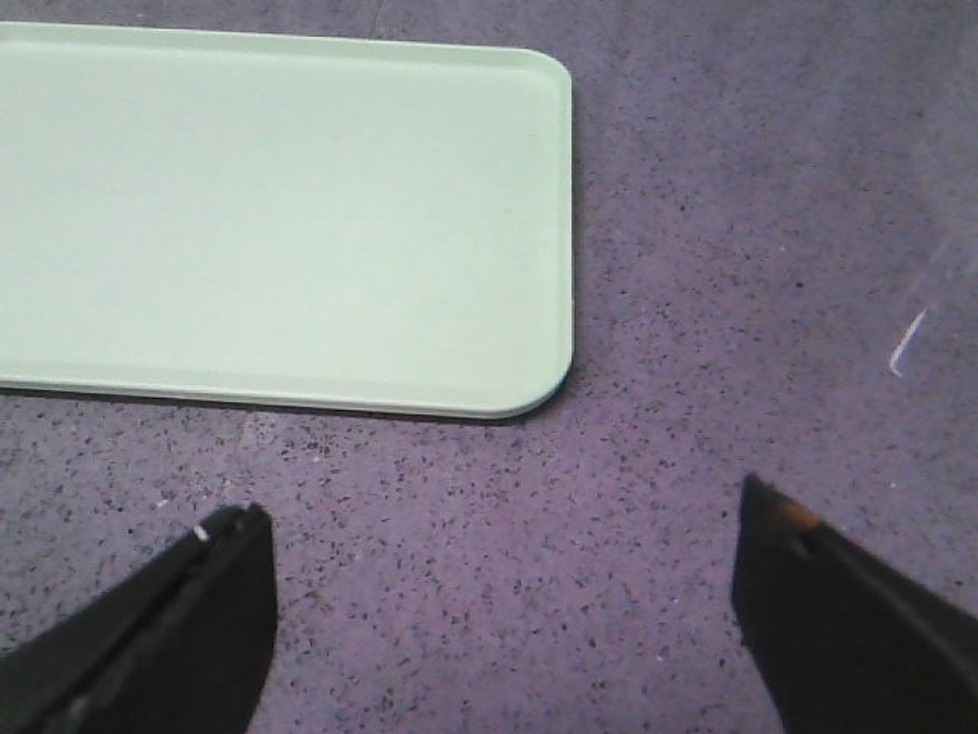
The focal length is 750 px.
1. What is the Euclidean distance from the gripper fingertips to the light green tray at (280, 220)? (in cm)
29.3
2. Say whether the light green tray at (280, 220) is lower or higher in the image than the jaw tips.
higher
